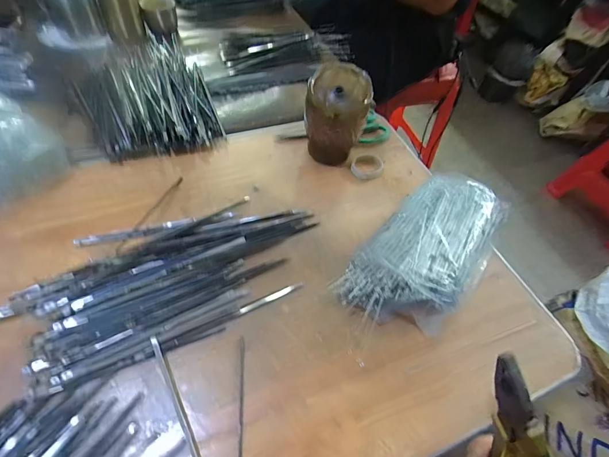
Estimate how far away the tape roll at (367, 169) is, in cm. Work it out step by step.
Endpoints: (350, 167), (383, 167)
True size ~ 5.0 cm
Size in the image = 383 - 350 = 33 px
Focal length ~ 340 px
Depth = focal length * true size / size in the image = 340 * 5.0 / 33 = 51.5 cm
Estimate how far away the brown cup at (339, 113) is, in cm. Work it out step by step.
Endpoints: (337, 60), (337, 165)
True size ~ 14.8 cm
Size in the image = 165 - 60 = 105 px
Depth = focal length * true size / size in the image = 340 * 14.8 / 105 = 47.9 cm
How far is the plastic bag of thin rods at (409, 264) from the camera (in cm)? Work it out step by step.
Endpoints: (488, 187), (372, 319)
True size ~ 20.4 cm
Size in the image = sqrt((488 - 372)**2 + (319 - 187)**2) = 176 px
Depth = focal length * true size / size in the image = 340 * 20.4 / 176 = 39.4 cm
